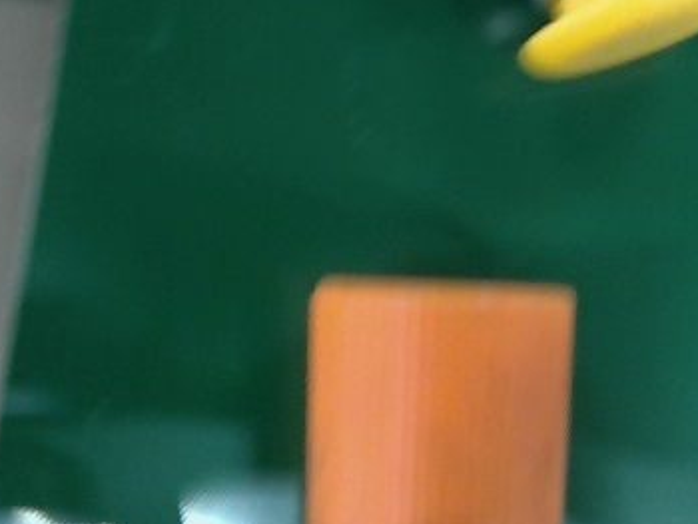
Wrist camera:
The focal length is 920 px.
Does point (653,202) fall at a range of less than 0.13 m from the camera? nope
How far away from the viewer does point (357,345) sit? I'd say 0.165 m.
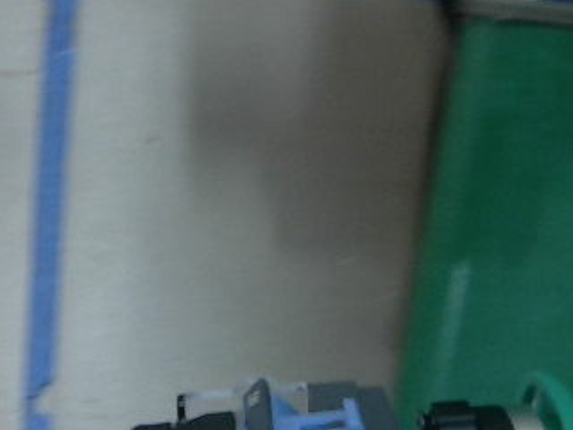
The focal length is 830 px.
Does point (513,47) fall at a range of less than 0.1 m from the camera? nope
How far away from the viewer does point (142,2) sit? I'd say 0.266 m.
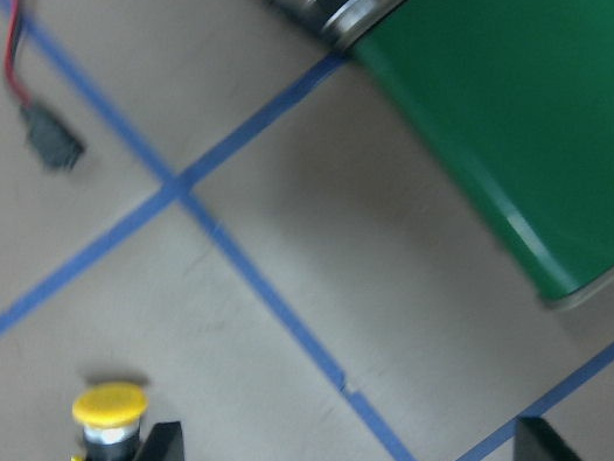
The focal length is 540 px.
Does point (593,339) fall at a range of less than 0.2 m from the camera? nope
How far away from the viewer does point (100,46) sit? I'd say 0.296 m.
